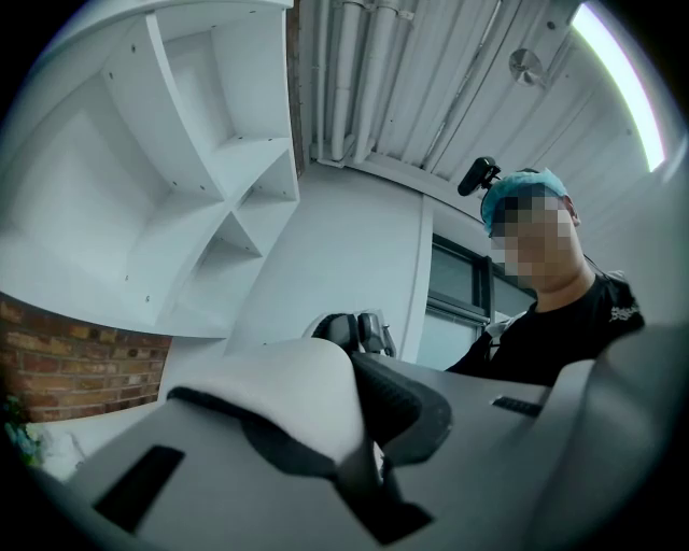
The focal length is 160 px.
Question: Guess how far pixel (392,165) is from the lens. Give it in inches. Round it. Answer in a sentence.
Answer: From the lens, pixel (392,165) is about 47 inches away.

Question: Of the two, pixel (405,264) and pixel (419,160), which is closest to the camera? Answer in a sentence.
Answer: Comparing pixel (405,264) and pixel (419,160), the smaller distance from the camera belongs to pixel (405,264).

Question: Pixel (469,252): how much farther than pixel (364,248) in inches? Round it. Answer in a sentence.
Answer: Compared with pixel (364,248), pixel (469,252) is farther from the lens by 20 inches.

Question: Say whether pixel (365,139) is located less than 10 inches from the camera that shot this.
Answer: No

